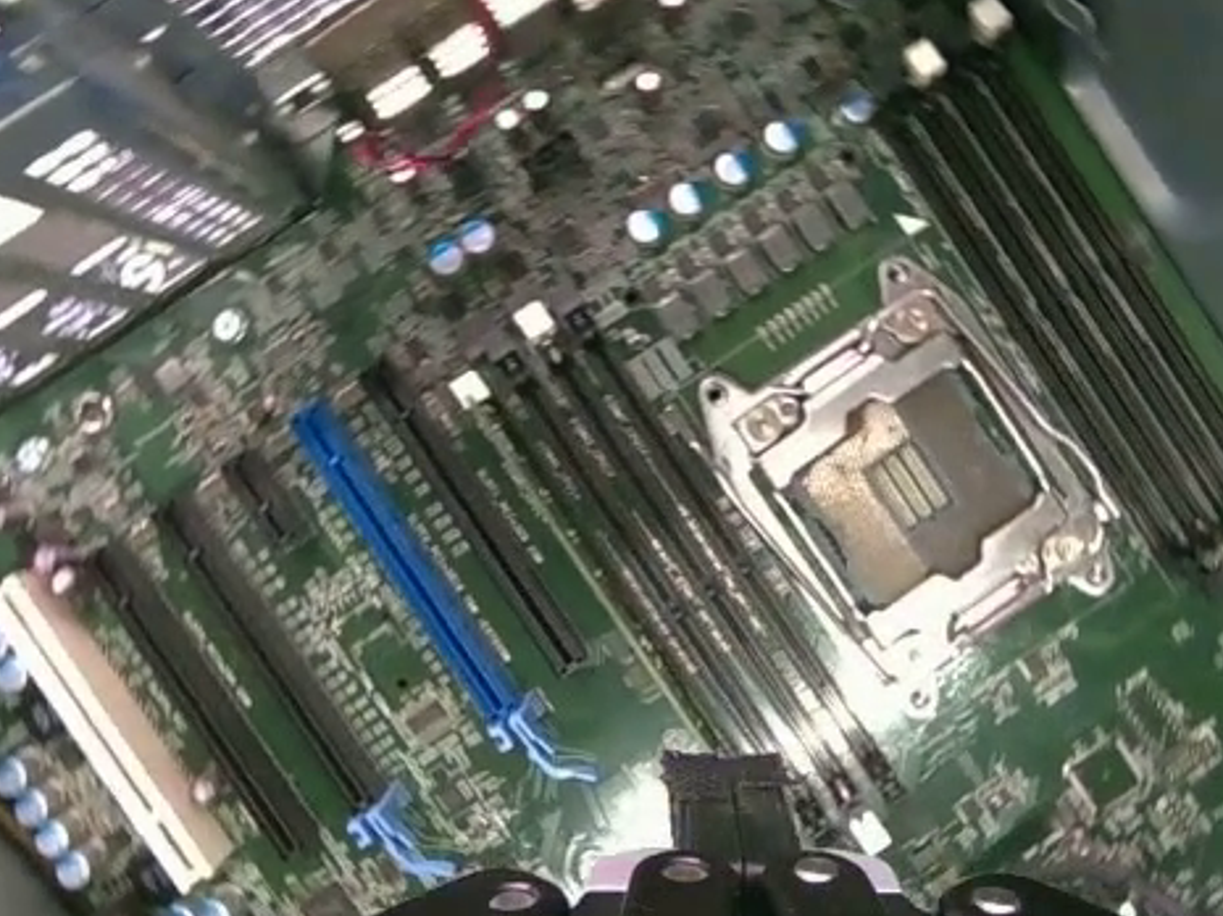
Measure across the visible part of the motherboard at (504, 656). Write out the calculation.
True size ≈ 31.1 cm
Endpoints: (117, 905), (1153, 240)
Size in the image = √((1153 - 117)² + (905 - 240)²) = 1231 px
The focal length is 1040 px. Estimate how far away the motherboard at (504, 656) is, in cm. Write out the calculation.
Depth = focal length × true size / size in the image = 1040 × 31.1 / 1231 = 26.3 cm
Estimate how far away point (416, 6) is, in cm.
23.9
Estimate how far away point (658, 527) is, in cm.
26.2
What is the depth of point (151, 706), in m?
0.26
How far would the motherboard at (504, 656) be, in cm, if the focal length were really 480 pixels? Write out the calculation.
Depth = focal length × true size / size in the image = 480 × 31.1 / 1231 = 12.1 cm
